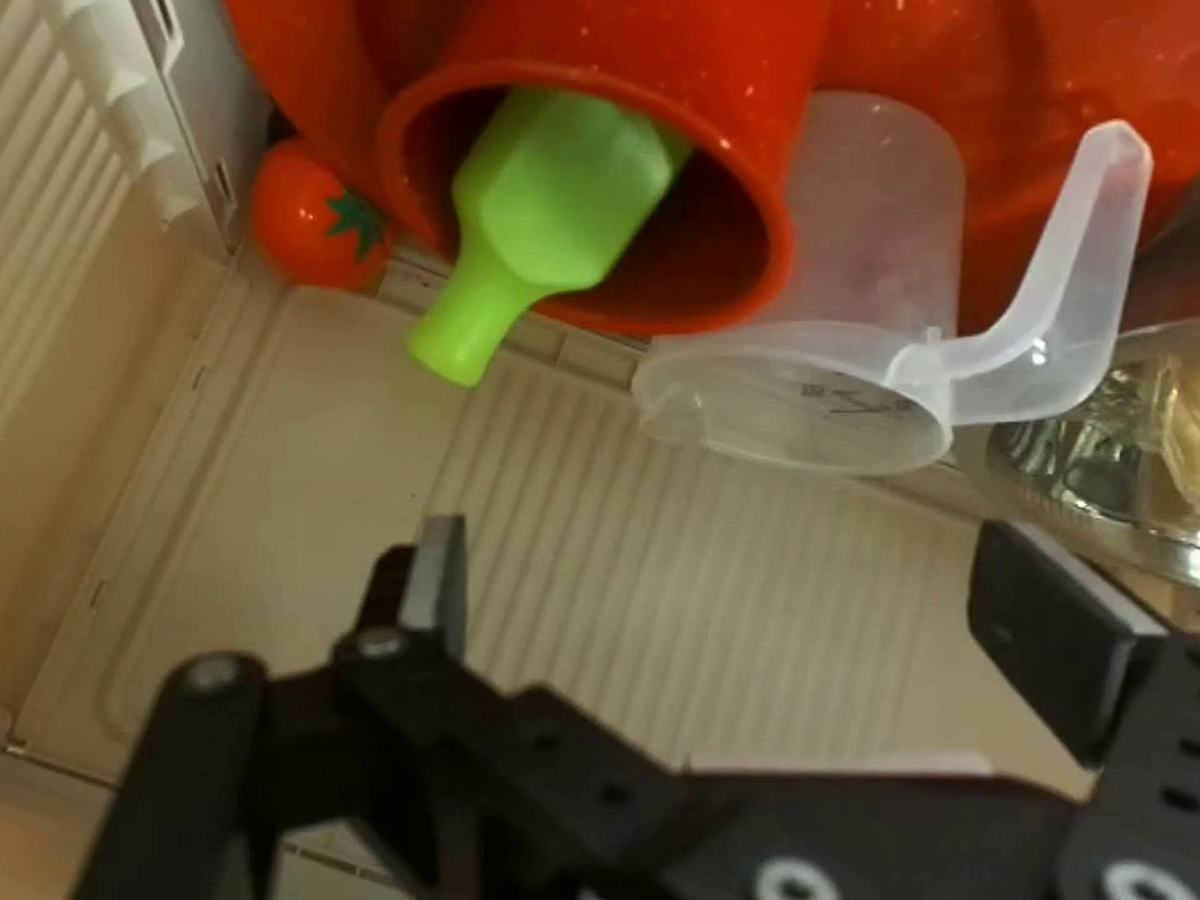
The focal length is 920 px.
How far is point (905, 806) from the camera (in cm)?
9.1
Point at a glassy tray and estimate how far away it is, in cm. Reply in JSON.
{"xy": [1191, 453], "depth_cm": 23.4}
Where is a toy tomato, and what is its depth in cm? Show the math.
Location: (320, 218)
Edge pixels: (257, 175), (374, 280)
Span in the image = sqrt((374 - 257)^2 + (280 - 175)^2) = 157 px
Real span: about 5.9 cm
Depth = focal length * real span / span in the image = 920 * 5.9 / 157 = 34.6 cm
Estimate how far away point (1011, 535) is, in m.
0.151
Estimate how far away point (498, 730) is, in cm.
9.2
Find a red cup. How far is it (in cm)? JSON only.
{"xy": [673, 64], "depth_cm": 15.4}
